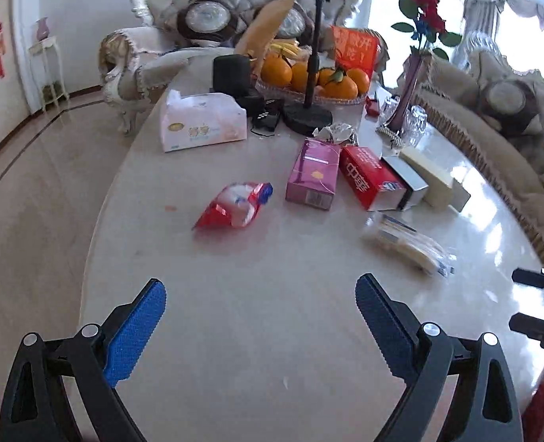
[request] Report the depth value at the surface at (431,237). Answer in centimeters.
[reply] 27.5 cm from the camera.
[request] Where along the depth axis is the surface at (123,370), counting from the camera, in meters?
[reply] 0.060 m from the camera.
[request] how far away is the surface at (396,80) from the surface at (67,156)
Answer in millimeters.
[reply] It comes to 2351 mm.
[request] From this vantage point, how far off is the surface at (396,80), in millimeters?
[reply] I'd estimate 1228 mm.
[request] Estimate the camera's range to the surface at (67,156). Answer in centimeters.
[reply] It's 127.4 cm away.
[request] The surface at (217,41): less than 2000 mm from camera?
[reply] yes
